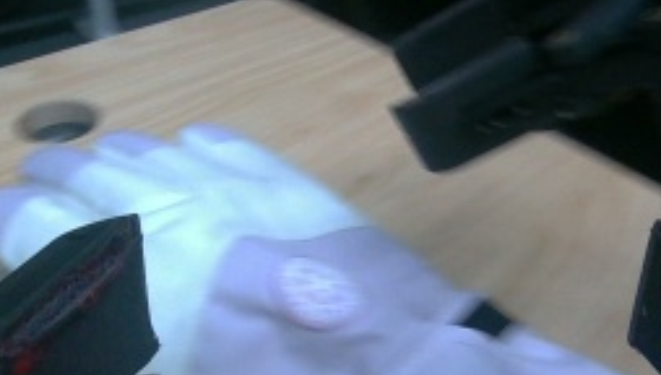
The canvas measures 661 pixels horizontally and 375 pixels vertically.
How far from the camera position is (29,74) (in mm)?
410

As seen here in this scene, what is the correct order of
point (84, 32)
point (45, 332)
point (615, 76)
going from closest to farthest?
point (45, 332)
point (615, 76)
point (84, 32)

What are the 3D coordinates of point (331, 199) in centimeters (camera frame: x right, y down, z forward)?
(0.1, 0.5, 22.9)

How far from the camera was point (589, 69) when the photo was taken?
0.460 ft

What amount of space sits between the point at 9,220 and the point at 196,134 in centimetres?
8.3

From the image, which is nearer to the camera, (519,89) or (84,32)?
(519,89)

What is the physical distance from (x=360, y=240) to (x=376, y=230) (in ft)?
0.042

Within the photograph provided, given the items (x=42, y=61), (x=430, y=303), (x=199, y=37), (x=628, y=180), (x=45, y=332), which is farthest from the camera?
(x=199, y=37)

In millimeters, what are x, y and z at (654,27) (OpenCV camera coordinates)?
(73, -36, 129)

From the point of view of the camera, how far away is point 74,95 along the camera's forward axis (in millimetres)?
394

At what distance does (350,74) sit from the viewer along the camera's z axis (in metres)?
0.455

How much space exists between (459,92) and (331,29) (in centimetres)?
38.1

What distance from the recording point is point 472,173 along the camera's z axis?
366 mm

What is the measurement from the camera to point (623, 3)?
0.440ft

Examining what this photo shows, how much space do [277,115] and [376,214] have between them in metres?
0.116

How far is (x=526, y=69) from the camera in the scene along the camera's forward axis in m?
0.148

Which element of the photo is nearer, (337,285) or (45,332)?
(45,332)

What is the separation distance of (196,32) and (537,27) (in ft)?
1.149

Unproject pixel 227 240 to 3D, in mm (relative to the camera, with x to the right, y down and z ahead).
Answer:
(-35, 18, 192)

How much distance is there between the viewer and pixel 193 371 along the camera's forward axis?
16.8 centimetres

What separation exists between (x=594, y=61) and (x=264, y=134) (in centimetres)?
26.3

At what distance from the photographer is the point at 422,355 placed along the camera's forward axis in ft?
0.553

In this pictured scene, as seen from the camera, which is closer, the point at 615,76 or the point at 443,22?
the point at 615,76
